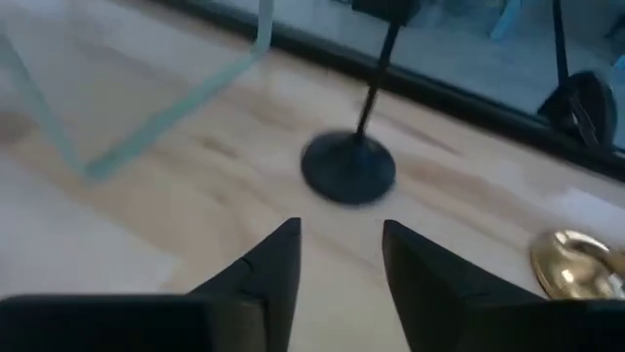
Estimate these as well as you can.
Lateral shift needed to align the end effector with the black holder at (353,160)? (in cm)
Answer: Right: 1.7cm.
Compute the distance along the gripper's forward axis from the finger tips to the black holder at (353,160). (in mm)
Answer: 114mm.
